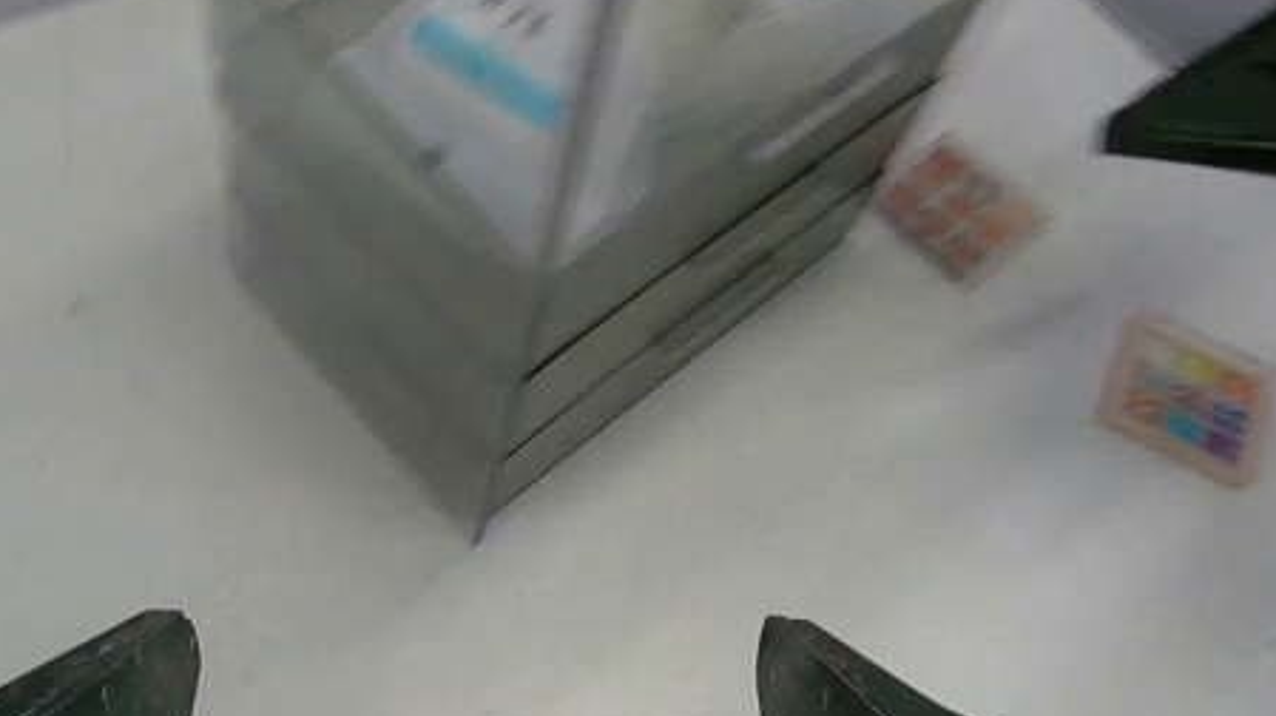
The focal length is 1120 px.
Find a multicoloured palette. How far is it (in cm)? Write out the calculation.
Pixel: (1186, 393)
Edges: (1114, 359), (1264, 434)
Span in the image = √((1264 − 1114)² + (434 − 359)²) = 168 px
True span ≈ 7.7 cm
Distance from the camera = focal length × true span / span in the image = 1120 × 7.7 / 168 = 51.3 cm
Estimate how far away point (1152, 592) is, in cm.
47.3
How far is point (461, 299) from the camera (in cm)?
34.7
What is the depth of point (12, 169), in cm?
48.3
